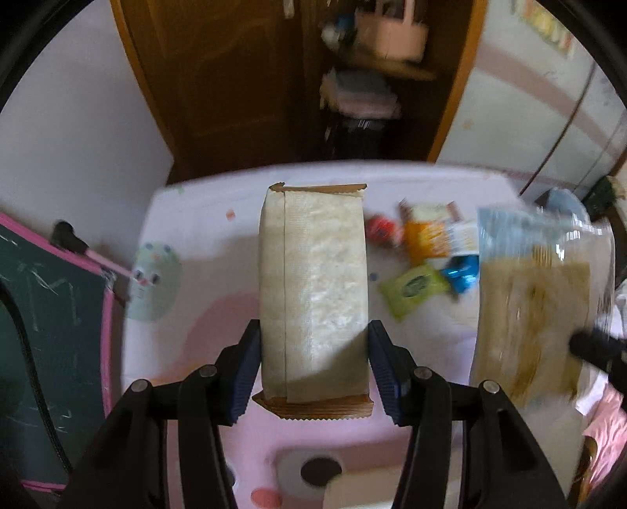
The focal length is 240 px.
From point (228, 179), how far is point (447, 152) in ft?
2.631

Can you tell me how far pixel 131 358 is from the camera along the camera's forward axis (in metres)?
0.224

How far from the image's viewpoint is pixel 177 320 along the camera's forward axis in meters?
0.247

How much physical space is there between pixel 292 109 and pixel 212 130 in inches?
18.99

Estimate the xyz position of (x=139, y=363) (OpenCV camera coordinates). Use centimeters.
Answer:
(-21.2, 11.9, 22.2)

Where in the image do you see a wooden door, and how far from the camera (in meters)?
(219, 78), 0.873 meters

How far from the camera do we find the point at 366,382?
108mm

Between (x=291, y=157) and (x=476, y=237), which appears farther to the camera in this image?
(x=291, y=157)

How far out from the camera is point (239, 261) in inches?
10.90

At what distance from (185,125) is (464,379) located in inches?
61.82

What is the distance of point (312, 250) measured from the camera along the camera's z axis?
11.8 centimetres

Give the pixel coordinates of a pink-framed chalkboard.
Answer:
(48, 313)

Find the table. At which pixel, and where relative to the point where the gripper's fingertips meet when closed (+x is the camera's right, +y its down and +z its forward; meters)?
[195, 219], offset (-0.162, -0.100, 0.175)

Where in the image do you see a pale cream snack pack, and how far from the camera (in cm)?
[313, 281], 11.5 cm

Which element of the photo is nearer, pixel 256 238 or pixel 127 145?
pixel 256 238

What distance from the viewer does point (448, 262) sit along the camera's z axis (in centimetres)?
24.8

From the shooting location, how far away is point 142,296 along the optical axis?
259mm

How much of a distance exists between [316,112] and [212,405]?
4.514 ft

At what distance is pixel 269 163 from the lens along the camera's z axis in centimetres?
134.5

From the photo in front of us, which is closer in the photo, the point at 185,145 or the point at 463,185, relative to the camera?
the point at 463,185

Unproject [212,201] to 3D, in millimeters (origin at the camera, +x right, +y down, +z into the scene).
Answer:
(-143, -93, 319)
